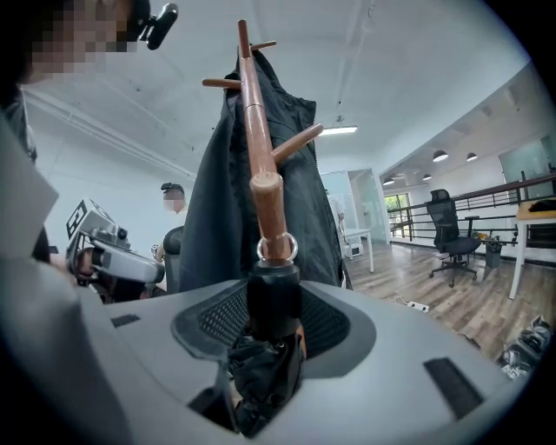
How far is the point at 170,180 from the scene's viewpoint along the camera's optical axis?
9.084ft

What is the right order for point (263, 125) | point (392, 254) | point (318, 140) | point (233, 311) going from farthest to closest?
point (318, 140), point (392, 254), point (263, 125), point (233, 311)

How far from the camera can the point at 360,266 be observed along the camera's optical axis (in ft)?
7.639

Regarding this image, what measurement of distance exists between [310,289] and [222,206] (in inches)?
7.81

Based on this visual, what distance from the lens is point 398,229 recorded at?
10.566 ft

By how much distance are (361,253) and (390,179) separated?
2.828m

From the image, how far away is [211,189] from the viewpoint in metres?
0.215

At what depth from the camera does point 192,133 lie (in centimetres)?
264.5

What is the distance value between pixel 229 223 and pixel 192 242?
7.1cm

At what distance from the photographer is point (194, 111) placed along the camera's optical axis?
208.0 cm

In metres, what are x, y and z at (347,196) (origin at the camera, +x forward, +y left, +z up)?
(3.460, -1.968, 0.646)

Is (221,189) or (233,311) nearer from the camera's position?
(233,311)

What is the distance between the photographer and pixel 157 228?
2297 mm

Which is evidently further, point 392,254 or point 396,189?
point 396,189

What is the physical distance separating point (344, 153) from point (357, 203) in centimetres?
165.1

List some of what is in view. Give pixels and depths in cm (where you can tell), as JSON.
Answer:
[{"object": "metal ring", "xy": [276, 249]}, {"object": "folded black umbrella", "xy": [271, 299], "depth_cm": 8.7}]

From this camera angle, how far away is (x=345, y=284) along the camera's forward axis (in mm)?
173

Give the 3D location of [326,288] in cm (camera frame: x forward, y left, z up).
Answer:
(8.1, -3.3, -4.7)
